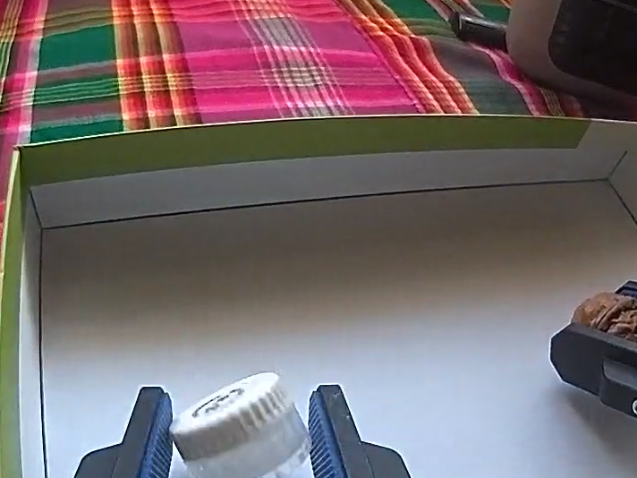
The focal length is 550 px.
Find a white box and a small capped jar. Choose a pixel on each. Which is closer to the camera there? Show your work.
White box: pixel (327, 298), depth ~ 15.8 cm
Small capped jar: pixel (240, 450), depth ~ 10.3 cm
Compare the depths: 10.3 < 15.8
Closer: small capped jar
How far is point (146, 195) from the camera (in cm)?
16.2
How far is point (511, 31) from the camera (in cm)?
24.4
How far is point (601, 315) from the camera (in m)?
0.135
